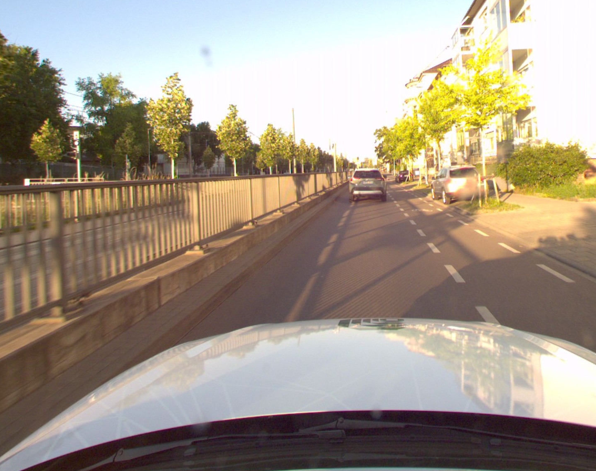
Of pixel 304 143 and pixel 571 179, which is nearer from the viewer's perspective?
pixel 571 179

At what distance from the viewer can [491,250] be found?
24.0 feet

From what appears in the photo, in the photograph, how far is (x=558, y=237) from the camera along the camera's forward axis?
763 centimetres

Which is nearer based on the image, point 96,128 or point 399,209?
point 399,209

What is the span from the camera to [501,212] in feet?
39.5

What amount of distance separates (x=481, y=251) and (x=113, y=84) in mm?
88183

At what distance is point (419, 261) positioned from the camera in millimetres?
6724

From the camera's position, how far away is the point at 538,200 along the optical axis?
1419cm

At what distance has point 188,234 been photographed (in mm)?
5662

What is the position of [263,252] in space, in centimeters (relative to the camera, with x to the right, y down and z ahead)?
(-54, 26, 724)

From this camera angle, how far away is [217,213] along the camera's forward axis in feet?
21.6

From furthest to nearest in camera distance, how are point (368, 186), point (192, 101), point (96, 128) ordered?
point (96, 128) > point (192, 101) > point (368, 186)

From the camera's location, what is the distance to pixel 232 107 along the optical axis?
28.8 m

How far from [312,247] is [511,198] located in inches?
453

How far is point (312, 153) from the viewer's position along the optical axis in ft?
223

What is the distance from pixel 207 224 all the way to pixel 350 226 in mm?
5617

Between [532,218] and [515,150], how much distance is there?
912cm

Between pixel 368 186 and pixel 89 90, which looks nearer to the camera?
pixel 368 186

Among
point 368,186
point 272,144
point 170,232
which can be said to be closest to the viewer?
point 170,232

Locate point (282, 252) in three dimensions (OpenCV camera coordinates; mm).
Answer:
(-246, 285, 7923)

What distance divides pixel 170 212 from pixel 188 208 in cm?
50

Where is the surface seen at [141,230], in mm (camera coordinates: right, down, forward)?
(-1578, -87, 4581)

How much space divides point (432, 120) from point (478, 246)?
1618cm
